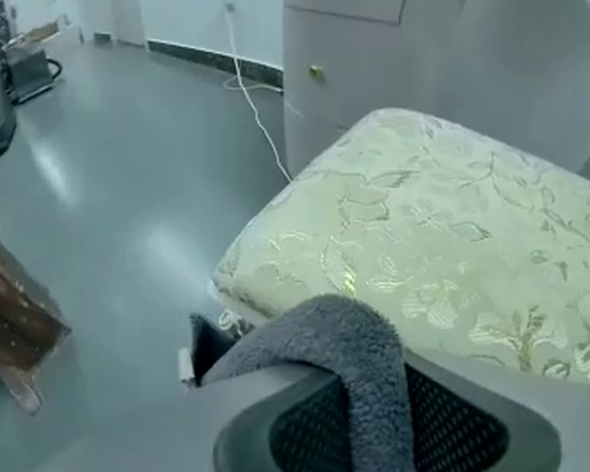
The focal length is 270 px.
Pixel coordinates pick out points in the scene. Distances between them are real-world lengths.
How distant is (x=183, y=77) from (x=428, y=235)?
1773 millimetres

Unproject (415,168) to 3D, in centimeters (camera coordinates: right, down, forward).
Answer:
(8.1, -4.6, 16.7)

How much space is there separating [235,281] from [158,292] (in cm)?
58.0

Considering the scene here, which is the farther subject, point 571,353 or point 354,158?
point 354,158

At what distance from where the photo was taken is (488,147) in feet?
0.615

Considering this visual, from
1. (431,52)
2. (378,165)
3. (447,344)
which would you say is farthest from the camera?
(431,52)

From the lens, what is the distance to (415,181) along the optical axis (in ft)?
0.521

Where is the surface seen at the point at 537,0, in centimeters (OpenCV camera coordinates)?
(61.2, -66.3, 37.8)

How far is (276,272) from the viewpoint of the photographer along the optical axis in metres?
0.132

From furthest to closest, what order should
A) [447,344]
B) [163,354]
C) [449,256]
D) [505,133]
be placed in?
[505,133], [163,354], [449,256], [447,344]

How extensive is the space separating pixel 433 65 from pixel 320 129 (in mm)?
276

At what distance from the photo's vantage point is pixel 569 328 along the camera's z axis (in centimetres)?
8.5

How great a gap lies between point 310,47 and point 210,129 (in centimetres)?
71.9

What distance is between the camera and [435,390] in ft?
0.231

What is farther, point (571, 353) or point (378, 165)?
point (378, 165)

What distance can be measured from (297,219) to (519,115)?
91.6 centimetres

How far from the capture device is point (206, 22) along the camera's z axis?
4.362 feet

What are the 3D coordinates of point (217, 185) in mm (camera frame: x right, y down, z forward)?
(-243, -153, 844)

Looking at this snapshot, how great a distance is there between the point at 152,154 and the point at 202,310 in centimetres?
68.5

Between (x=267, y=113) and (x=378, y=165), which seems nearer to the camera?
(x=378, y=165)

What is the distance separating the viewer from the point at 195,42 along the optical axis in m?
1.491

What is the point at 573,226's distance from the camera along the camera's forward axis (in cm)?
12.3

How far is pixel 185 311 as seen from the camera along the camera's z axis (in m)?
0.595
